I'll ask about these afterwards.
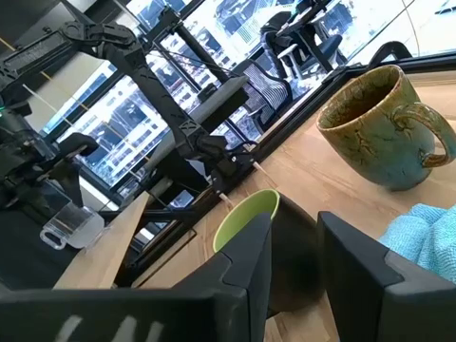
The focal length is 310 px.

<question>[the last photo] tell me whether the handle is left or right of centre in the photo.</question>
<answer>right</answer>
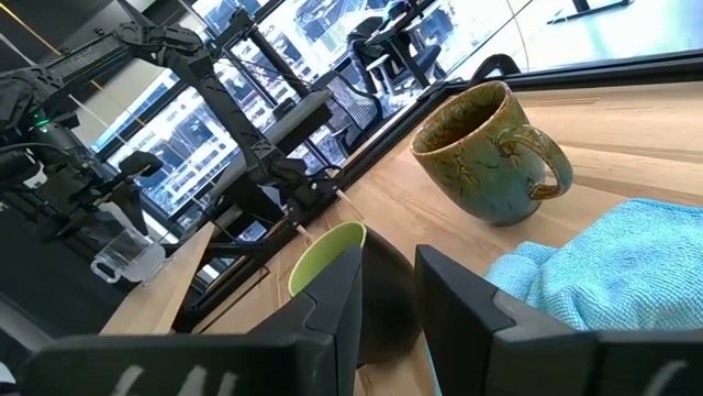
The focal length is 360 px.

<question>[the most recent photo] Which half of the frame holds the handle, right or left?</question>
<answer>left</answer>
